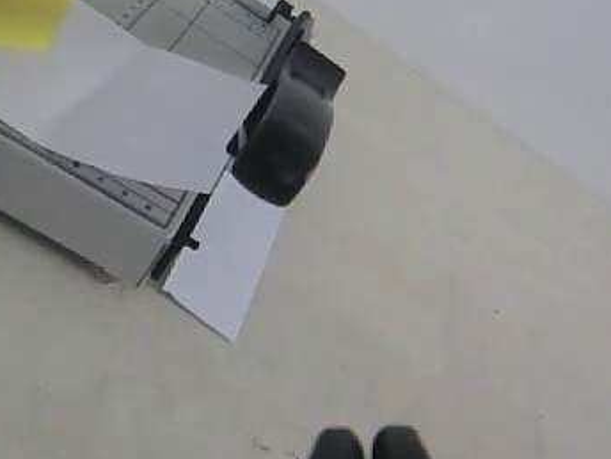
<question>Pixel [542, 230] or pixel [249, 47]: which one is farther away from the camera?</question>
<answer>pixel [542, 230]</answer>
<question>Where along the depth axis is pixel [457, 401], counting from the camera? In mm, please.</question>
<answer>approximately 421 mm</answer>
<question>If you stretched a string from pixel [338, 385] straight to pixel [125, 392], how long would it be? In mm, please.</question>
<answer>approximately 100 mm</answer>
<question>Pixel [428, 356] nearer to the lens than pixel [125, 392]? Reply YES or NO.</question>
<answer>NO</answer>
